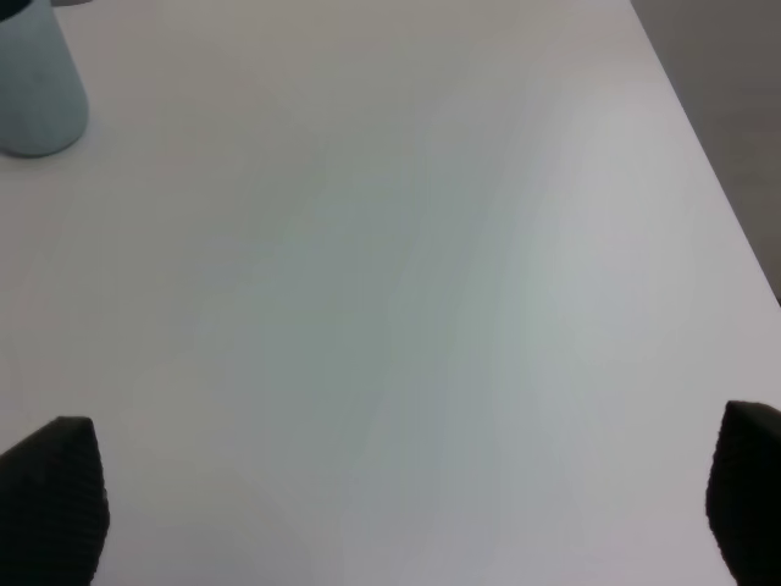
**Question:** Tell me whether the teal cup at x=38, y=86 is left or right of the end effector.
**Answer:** I'd say left.

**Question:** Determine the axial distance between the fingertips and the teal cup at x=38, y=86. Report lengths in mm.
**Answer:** Looks like 374 mm.

